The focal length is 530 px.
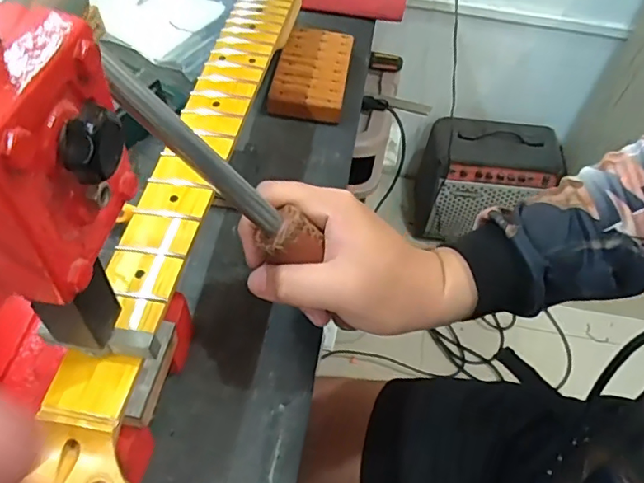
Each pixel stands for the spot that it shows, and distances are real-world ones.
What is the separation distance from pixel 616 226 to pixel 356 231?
0.175 meters

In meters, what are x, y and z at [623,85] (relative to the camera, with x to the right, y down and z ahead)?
(0.629, -0.326, 1.116)

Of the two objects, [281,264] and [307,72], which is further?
[307,72]

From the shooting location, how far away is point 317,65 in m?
0.549

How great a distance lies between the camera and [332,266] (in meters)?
0.315

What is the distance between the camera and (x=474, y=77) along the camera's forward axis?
1243 mm

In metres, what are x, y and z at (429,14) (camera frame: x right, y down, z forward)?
(0.228, -0.483, 1.132)

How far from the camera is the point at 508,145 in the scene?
1.227m

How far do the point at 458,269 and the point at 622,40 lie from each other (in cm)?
101.1

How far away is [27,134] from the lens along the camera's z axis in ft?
0.451

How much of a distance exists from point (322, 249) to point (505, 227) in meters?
0.129

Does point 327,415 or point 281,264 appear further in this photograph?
point 327,415

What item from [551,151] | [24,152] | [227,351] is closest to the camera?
[24,152]

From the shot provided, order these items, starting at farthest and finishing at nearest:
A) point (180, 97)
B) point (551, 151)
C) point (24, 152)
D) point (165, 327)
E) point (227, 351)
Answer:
point (551, 151) > point (180, 97) > point (227, 351) > point (165, 327) > point (24, 152)

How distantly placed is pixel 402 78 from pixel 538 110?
328 millimetres

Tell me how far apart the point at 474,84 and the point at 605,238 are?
98.8cm

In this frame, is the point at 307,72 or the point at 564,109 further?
the point at 564,109

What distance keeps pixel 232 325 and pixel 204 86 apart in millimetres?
198

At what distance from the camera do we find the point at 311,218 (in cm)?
33.0

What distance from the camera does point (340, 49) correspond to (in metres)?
0.566

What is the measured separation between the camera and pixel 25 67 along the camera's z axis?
0.472 ft

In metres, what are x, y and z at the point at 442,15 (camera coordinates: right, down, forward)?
(0.255, -0.480, 1.130)

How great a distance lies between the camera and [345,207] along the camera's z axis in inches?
13.15
